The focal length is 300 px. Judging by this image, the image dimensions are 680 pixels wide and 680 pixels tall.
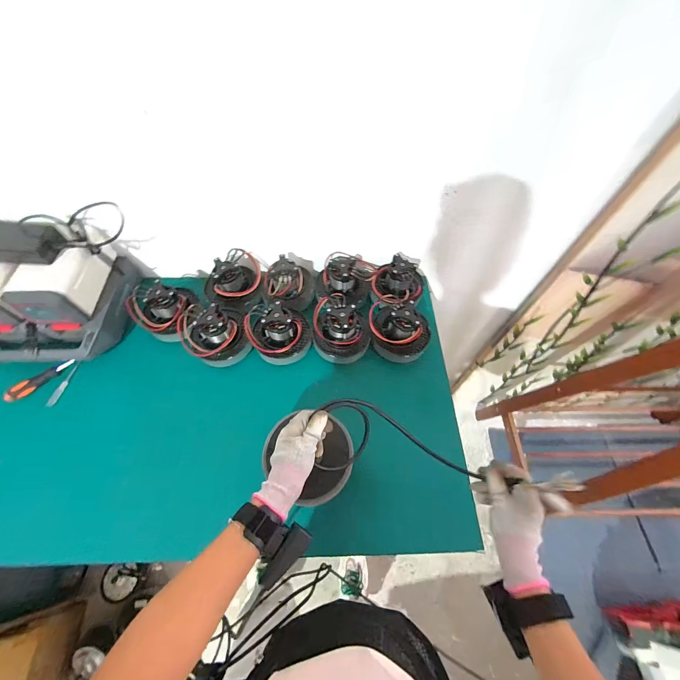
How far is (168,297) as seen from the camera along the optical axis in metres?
0.636

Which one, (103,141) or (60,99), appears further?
(103,141)

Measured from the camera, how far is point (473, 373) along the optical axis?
1.268m

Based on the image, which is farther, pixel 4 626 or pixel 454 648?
pixel 454 648

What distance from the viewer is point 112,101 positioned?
1509 millimetres

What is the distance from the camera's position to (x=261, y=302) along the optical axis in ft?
2.391

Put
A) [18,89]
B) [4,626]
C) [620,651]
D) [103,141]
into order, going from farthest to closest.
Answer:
[103,141], [18,89], [620,651], [4,626]

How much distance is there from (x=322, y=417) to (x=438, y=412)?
32.2 centimetres

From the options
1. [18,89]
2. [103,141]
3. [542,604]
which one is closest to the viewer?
[542,604]

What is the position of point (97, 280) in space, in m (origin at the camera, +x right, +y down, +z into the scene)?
(-0.508, -0.125, 0.639)

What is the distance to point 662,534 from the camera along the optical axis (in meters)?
1.193

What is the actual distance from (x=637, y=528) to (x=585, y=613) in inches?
16.12

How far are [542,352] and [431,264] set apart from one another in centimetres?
56.6

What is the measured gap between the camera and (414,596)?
1.090 meters

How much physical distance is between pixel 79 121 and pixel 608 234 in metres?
2.190

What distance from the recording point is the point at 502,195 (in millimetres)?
606

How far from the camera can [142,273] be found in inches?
30.06

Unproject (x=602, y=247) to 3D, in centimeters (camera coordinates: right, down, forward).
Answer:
(58.6, -20.6, 68.2)

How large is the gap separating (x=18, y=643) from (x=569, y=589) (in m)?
1.661

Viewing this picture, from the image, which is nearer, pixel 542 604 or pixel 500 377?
pixel 542 604

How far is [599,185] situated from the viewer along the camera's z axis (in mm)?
610

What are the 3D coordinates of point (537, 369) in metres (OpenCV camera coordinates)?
(0.732, 0.109, 1.129)

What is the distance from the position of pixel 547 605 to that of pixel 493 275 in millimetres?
685
